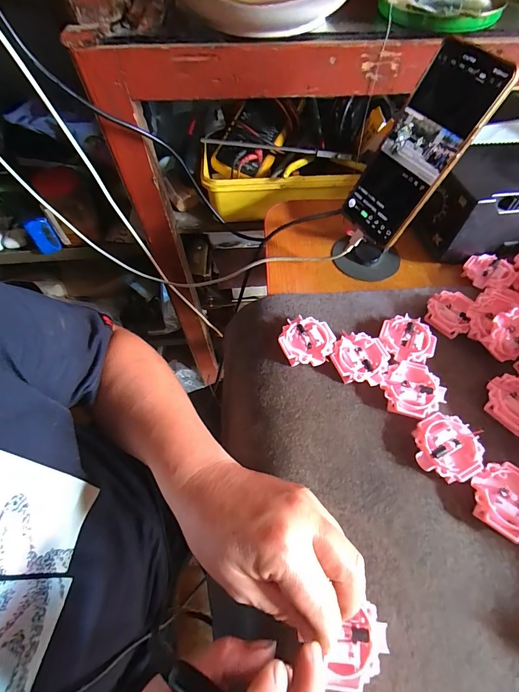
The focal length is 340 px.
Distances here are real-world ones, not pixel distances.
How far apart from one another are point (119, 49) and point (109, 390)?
33.9cm

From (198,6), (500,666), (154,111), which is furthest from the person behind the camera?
(154,111)

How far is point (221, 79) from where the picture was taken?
0.355 meters

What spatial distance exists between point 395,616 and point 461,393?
18.8cm

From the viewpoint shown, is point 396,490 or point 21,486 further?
point 396,490

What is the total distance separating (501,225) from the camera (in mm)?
368

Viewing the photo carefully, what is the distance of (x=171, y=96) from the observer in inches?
14.58

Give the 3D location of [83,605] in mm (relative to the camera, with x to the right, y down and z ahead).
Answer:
(-147, 217, 295)

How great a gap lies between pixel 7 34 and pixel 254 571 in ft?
1.605

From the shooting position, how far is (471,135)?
0.893 ft

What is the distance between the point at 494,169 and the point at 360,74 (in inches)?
7.22

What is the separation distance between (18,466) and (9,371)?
62 millimetres

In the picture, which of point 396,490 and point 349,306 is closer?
point 396,490

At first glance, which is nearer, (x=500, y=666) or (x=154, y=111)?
(x=500, y=666)

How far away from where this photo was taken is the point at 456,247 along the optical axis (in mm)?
385

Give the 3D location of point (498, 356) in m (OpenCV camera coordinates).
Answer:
(0.232, 0.010, 0.322)

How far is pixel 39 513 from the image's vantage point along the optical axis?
240mm

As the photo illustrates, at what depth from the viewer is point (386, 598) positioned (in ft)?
0.788

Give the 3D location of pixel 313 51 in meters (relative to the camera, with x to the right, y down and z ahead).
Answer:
(0.056, -0.303, 0.339)

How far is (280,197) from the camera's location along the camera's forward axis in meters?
0.505

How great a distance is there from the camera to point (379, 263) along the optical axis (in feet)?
1.354

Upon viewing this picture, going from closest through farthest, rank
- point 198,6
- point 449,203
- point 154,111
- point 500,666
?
point 500,666 < point 198,6 < point 449,203 < point 154,111

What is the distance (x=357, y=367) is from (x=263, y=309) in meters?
0.124
